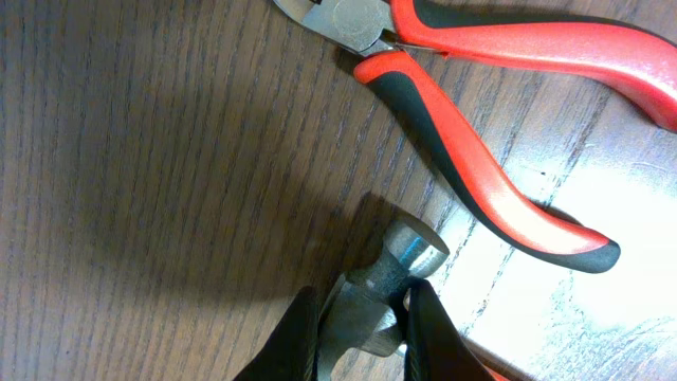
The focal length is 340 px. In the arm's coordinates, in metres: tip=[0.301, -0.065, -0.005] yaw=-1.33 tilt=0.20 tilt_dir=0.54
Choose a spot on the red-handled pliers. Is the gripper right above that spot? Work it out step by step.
Red-handled pliers: at (596, 48)
Going straight down, the gripper lands at: (334, 315)
Gap right in the image ≈ 0.055 m
Gap up in the image ≈ 0.069 m
Image right, in the arm's axes = (cos(yaw), sin(yaw)) = (cos(-1.33), sin(-1.33)) = (0.238, -0.971)
Image up, in the arm's axes = (-sin(yaw), cos(yaw)) = (0.971, 0.238)
Move = gap right × image right + gap up × image up = 0.055 × (0.238, -0.971) + 0.069 × (0.971, 0.238) = (0.080, -0.037) m
Target = tip + move = (0.301, -0.065) + (0.080, -0.037) = (0.381, -0.102) m
Length of the move = √(0.080² + (-0.037)²) = 0.088 m
Lined up (within 0.02 m)? 0.088 ≥ 0.02, so no
